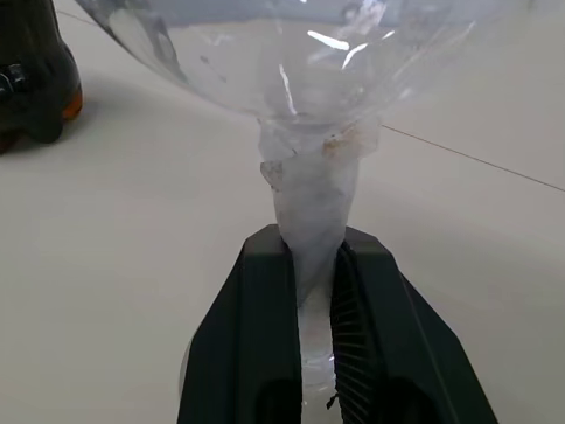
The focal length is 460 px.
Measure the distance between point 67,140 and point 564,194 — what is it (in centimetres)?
22.5

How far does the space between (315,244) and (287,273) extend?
0.034ft

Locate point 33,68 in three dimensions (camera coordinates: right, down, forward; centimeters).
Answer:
(-11.0, -6.3, 19.5)

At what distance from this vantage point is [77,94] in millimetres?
221

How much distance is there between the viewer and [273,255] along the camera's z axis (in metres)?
0.076

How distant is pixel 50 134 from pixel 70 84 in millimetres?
26

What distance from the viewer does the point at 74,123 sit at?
23.9cm

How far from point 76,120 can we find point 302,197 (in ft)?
0.677

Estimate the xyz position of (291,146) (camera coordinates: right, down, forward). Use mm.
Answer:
(1, -9, 67)

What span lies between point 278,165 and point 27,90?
17.5 centimetres

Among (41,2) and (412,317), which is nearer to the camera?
(412,317)

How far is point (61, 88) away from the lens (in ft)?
0.681

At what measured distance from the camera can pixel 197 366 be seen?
0.061m

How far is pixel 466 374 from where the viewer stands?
6.3 cm

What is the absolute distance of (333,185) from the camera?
2.94 inches

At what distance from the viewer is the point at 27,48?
0.190 m

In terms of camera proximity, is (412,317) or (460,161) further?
(460,161)

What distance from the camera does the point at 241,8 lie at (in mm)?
107

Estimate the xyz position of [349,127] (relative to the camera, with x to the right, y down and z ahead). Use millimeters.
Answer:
(11, -14, 78)
